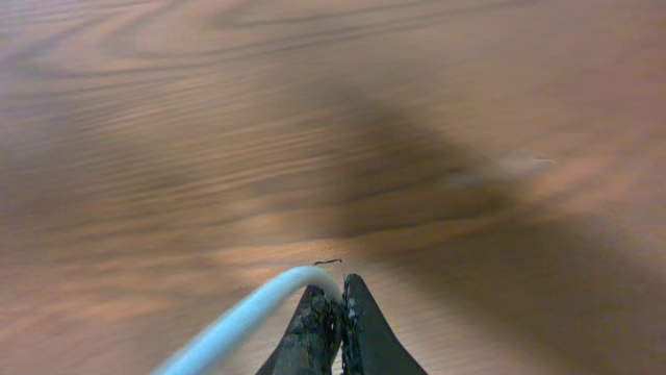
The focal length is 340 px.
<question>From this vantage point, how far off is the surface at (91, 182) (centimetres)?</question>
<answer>27</answer>
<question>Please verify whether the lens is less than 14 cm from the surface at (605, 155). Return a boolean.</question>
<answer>false</answer>
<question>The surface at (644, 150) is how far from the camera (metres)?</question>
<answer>0.25</answer>
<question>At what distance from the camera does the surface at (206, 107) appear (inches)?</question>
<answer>11</answer>
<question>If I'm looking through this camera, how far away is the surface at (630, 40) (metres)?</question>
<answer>0.29</answer>
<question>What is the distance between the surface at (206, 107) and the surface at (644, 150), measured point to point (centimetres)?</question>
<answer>35</answer>
